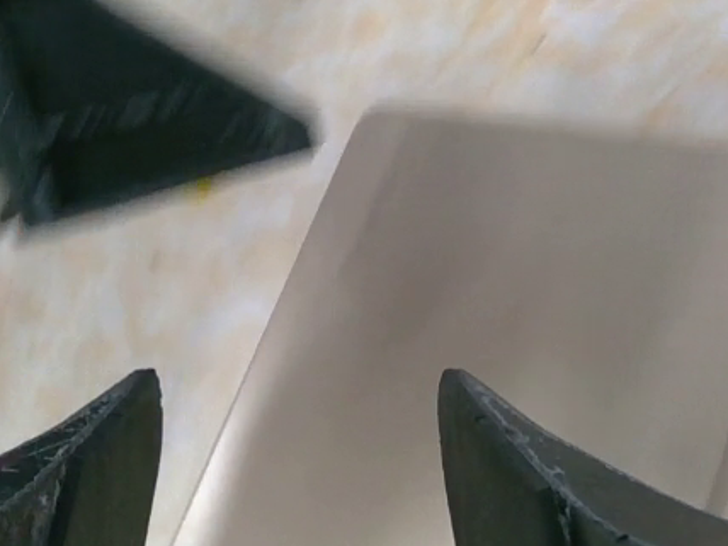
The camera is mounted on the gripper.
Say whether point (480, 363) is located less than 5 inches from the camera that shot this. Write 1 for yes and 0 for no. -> 0
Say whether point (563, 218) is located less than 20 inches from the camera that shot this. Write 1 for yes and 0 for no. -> 1
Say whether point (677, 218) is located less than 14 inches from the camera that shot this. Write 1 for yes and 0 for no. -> 1
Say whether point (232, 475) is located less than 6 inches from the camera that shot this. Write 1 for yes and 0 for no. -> 0
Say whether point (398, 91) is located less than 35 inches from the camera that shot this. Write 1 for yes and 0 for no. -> 1
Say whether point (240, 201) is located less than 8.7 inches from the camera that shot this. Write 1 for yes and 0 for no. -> 0
